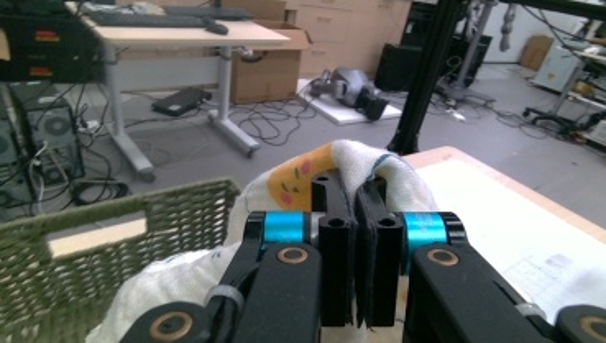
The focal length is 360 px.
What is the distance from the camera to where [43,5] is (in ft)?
7.229

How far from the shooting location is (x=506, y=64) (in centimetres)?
477.9

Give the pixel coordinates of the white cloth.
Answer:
(348, 161)

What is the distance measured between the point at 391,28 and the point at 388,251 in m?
3.753

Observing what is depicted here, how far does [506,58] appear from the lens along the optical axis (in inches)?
184.61

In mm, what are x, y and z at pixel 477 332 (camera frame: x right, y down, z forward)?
(26, 24, 51)

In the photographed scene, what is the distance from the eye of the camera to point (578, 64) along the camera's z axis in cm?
354.1

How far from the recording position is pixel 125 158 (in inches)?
67.90

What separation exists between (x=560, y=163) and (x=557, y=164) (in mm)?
79

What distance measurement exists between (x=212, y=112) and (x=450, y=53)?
2666 mm

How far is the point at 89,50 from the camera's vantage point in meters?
2.325

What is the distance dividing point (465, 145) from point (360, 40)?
1.396 m

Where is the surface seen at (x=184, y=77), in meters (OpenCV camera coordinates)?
(-0.626, -0.495, 1.915)

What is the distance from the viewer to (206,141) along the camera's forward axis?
6.639 ft

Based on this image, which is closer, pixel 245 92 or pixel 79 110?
pixel 79 110

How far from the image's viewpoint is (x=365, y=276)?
0.083 metres

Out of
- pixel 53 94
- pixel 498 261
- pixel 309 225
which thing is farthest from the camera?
pixel 53 94

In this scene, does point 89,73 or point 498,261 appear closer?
point 498,261
